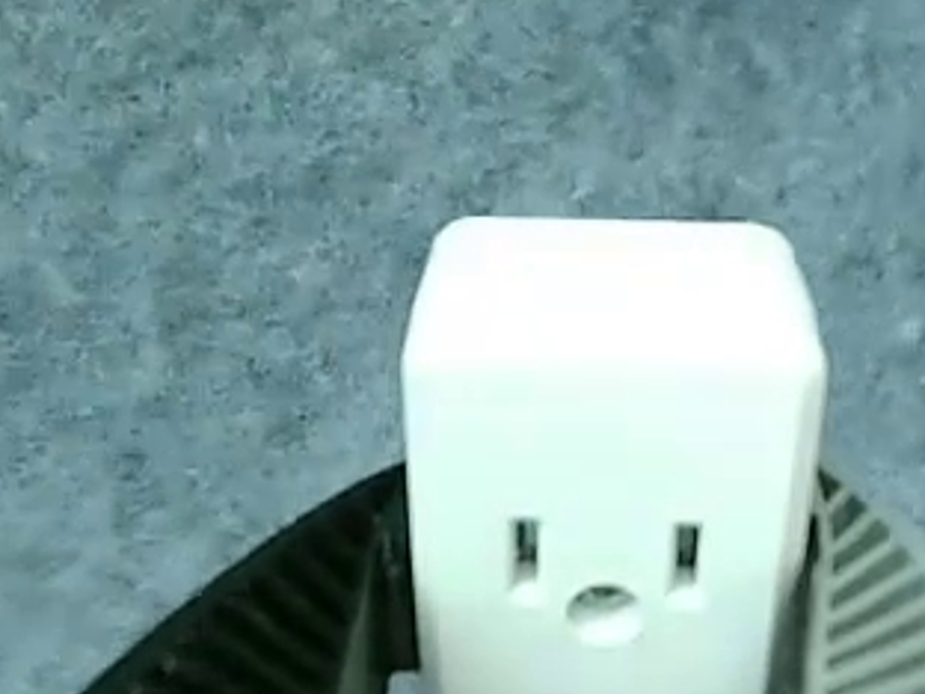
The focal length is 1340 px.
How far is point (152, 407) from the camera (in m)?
0.190
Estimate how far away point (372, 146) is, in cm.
17.9
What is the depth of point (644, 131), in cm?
17.7
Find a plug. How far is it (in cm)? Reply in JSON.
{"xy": [609, 378], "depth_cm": 9.8}
